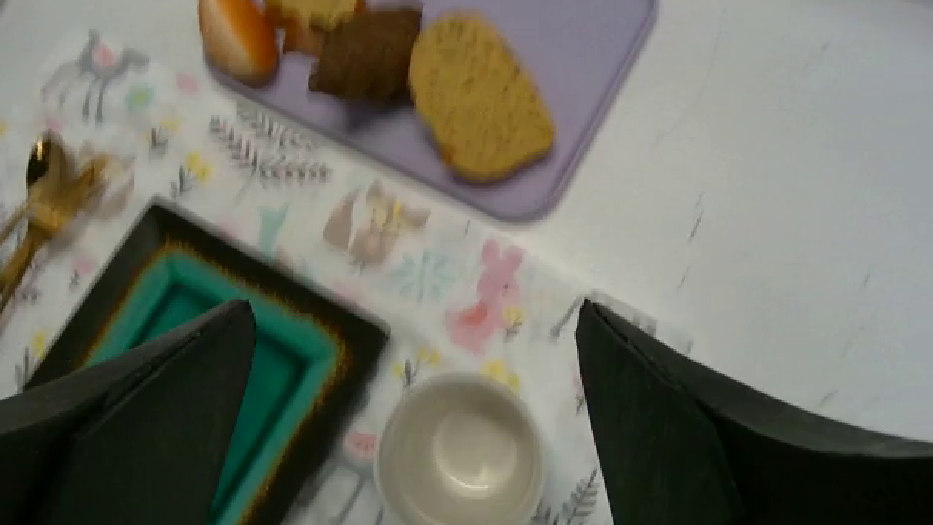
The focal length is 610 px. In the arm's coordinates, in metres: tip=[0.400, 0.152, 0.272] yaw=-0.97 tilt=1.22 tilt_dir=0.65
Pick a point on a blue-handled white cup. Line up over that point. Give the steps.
Blue-handled white cup: at (459, 458)
Where the gripper would land: (469, 382)
Gap right in the picture ≈ -0.010 m
Gap up in the picture ≈ -0.034 m
Picture right, in the arm's axes = (cos(yaw), sin(yaw)) = (cos(-0.97), sin(-0.97)) = (0.565, -0.825)
Picture up, in the arm's axes = (-sin(yaw), cos(yaw)) = (0.825, 0.565)
Move = gap right × picture right + gap up × picture up = -0.010 × (0.565, -0.825) + (-0.034) × (0.825, 0.565) = (-0.034, -0.011) m
New position = tip + move = (0.400, 0.152) + (-0.034, -0.011) = (0.366, 0.141) m
Length of the move = √((-0.034)² + (-0.011)²) = 0.036 m
Lined up to begin with (within 0.02 m)? 0.036 ≥ 0.02, so no
